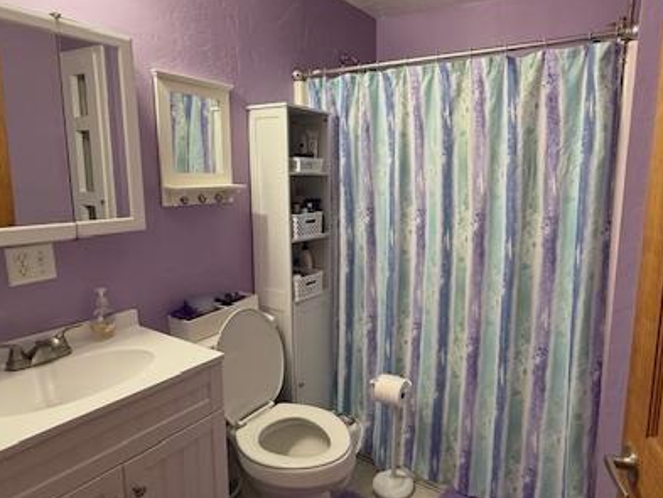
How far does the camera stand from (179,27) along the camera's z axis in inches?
67.0

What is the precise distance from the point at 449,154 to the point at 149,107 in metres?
1.15

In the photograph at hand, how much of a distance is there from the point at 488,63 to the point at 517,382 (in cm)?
131

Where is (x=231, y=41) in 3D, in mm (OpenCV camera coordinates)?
(-387, -857, 1864)

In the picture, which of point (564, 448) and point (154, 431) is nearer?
point (154, 431)

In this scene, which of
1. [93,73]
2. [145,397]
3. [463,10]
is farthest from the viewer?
[463,10]

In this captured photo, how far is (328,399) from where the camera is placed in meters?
2.37

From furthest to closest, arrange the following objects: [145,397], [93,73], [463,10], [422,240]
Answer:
1. [463,10]
2. [422,240]
3. [93,73]
4. [145,397]

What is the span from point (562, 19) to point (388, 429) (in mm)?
2216

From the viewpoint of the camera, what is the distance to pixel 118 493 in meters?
1.22

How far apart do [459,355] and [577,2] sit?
180cm

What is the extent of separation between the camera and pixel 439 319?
1.91m

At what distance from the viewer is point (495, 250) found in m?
1.72

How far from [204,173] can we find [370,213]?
2.42 ft

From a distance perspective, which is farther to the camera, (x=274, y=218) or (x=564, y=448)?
(x=274, y=218)

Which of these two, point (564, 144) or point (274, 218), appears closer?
point (564, 144)

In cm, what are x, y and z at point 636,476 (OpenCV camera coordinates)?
(58, 43, 76)

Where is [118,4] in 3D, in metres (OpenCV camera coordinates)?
(-0.68, -0.81, 1.55)

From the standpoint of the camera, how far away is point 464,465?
1.90m

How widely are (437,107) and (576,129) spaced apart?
570 mm

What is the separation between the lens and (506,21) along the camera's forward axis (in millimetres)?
2156

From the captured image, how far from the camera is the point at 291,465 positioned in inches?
61.4

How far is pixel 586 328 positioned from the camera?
1.49 metres
